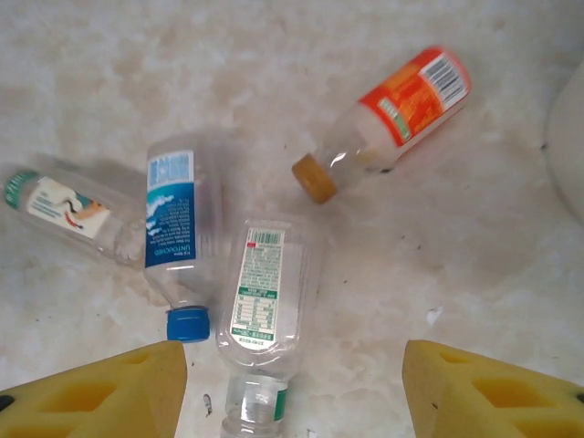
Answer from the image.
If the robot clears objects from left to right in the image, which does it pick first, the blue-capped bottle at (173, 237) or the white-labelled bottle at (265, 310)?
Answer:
the blue-capped bottle
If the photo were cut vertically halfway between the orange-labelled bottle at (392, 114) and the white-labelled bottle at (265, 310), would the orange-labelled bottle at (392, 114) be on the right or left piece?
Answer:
right
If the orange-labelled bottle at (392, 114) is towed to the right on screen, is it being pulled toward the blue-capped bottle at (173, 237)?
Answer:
no
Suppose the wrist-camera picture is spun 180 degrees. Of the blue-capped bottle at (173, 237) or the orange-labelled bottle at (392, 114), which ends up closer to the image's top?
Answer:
the blue-capped bottle
